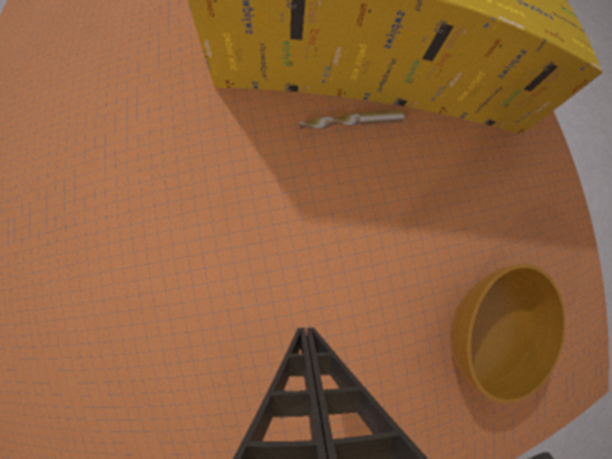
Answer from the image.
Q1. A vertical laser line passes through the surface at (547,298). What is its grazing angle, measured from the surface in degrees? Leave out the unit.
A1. 8

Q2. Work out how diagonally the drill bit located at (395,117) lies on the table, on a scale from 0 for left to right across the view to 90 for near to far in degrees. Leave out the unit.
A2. 10

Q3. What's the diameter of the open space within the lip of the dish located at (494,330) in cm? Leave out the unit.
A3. 7.1

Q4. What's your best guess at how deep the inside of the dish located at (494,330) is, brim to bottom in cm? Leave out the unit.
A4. 2.5

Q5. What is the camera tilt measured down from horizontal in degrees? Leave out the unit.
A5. 78

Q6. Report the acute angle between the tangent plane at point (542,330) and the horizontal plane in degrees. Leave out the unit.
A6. 76

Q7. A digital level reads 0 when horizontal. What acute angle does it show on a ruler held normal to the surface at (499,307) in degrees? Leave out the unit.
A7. 90

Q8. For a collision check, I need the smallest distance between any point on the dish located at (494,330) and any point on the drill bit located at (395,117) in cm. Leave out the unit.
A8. 10.3

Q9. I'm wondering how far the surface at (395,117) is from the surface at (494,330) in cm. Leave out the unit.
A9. 14.0

